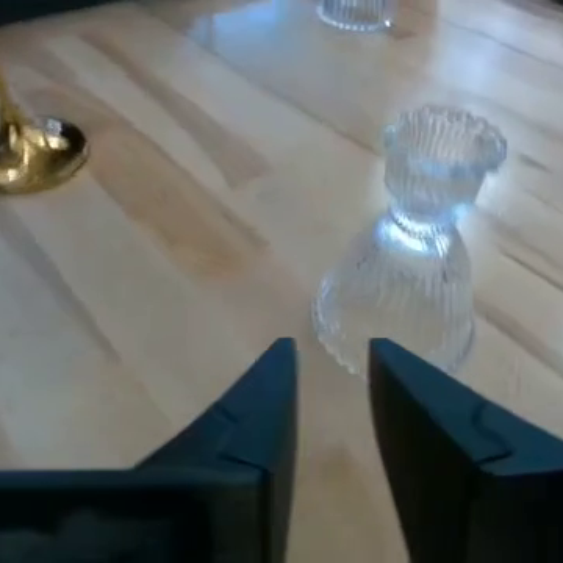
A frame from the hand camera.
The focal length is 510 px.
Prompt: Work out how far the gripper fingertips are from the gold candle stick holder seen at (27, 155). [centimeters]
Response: 23.4 cm

